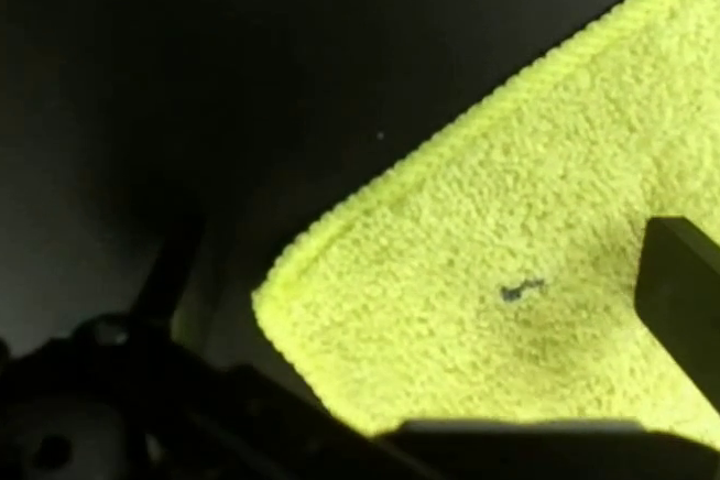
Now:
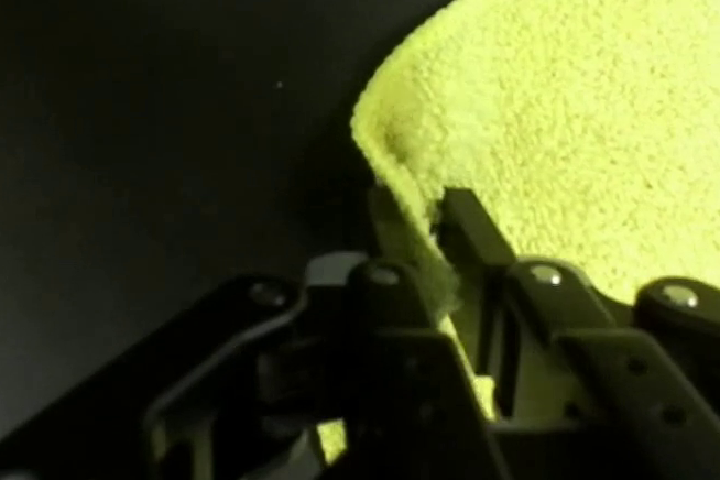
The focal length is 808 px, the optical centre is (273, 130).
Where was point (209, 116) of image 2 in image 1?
[306, 174]
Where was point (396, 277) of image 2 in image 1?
on the gripper
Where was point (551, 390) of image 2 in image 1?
on the gripper
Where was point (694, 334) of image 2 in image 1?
on the gripper
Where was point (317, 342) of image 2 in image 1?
on the gripper
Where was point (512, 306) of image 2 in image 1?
on the gripper
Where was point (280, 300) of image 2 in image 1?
on the gripper
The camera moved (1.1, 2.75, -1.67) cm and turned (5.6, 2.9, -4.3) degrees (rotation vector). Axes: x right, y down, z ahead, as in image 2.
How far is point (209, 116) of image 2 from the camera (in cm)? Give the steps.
In image 1: (306, 174)
Lens distortion: small
Without the rotation = (306, 174) rotated by (-5.6, -2.9, 4.3) degrees = (259, 255)
Shift in y = 255 - 116 = 139 px
Pixels from centre = 255 - 130 = 125 px
Depth = (focal length * move down - pixels from centre * move ahead) / shift = (808 * 2.75 - 125 * (-1.67)) / 139 = (2222 - (-208.75)) / 139 = 2430.75 / 139 = 17.5 cm
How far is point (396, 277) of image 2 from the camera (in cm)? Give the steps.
In image 1: it moves with the camera, so can't triangulate
Depth by eye: about 12.7 cm
